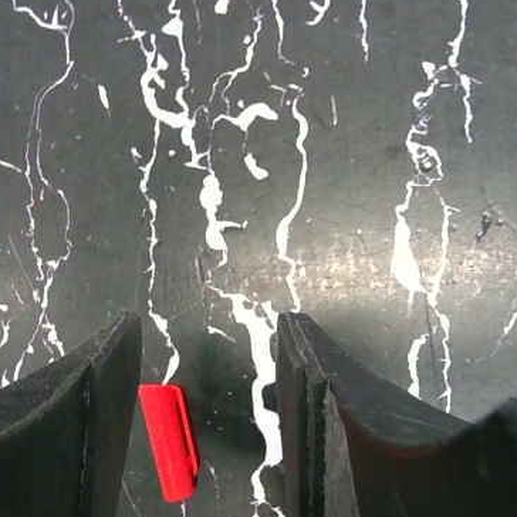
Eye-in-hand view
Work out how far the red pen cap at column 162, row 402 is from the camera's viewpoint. ~7.7 in
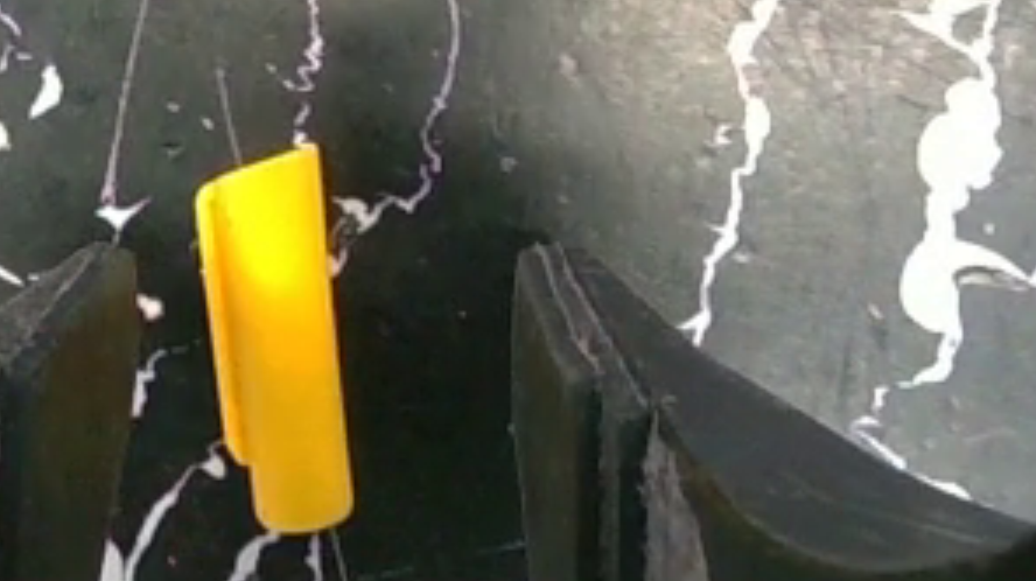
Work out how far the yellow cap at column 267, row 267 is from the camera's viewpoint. ~5.8 in
